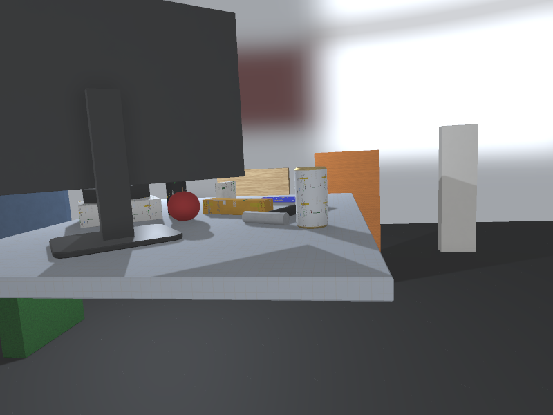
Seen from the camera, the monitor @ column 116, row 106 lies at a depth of 0.69 metres.
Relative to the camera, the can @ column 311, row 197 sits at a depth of 0.75 metres.
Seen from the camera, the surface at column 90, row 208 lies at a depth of 0.91 metres.
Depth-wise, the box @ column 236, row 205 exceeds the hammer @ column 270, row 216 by 0.17 metres.
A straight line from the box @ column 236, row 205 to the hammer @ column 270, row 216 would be 0.20 metres long.
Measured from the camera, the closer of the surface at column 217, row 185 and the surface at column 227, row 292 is the surface at column 227, row 292.
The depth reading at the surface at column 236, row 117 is 0.85 metres.
